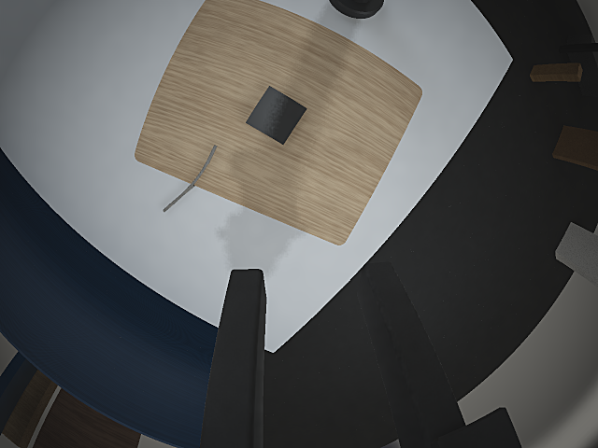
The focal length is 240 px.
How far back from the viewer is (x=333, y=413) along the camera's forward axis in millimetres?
2018

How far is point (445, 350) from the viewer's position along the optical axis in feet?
5.977

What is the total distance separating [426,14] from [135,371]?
86.0 centimetres

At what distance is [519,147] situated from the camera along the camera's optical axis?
115.6 cm

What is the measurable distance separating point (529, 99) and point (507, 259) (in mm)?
1321

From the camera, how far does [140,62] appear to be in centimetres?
26.4

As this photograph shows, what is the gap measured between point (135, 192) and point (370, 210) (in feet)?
1.323

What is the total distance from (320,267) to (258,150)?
0.226 meters

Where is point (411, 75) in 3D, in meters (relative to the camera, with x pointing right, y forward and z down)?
(0.187, 0.317, -0.248)

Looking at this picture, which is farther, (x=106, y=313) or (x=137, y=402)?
(x=106, y=313)

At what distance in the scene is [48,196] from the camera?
1.017 feet

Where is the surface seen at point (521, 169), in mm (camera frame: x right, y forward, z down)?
(1663, 1220, -408)

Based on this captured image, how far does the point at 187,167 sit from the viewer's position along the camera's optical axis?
33.8 cm

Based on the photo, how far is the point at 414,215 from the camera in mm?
1246

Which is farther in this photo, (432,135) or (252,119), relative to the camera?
(432,135)

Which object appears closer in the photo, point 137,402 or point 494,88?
point 137,402

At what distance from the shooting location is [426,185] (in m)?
0.390

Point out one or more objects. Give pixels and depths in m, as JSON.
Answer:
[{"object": "tile", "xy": [276, 115], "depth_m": 0.319}]
